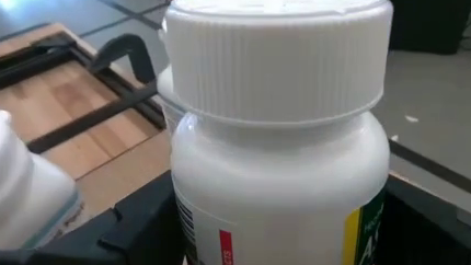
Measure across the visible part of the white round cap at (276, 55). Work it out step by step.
Real span ≈ 4.3 cm
Edges: (169, 55), (386, 55)
Span in the image = 386 − 169 = 217 px
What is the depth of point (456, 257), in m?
0.06
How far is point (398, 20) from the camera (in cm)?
207.6
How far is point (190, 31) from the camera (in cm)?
6.3
